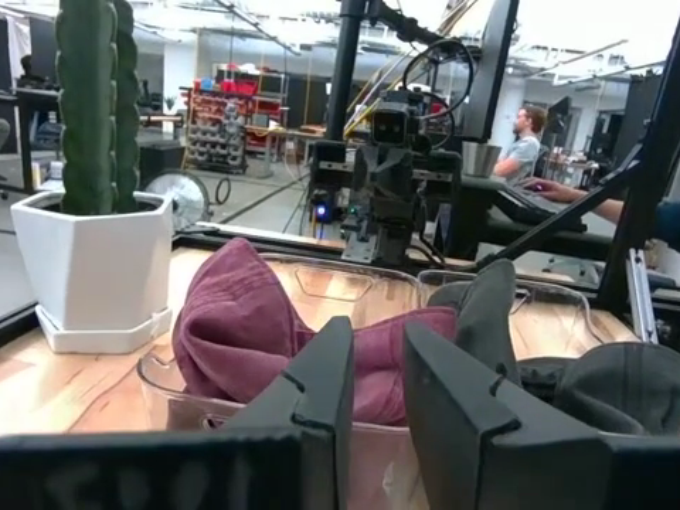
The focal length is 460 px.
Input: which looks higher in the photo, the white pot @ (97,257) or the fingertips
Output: The white pot @ (97,257) is higher in the photo.
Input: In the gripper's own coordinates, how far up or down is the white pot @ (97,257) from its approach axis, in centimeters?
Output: It's 8.9 centimeters down.
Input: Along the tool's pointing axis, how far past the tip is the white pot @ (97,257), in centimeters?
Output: Approx. 30.5 centimeters.
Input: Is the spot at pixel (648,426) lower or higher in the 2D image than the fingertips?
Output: In the 2D image, the spot at pixel (648,426) appears lower than the fingertips.
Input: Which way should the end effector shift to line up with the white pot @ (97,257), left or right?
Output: Going by the photo, left.
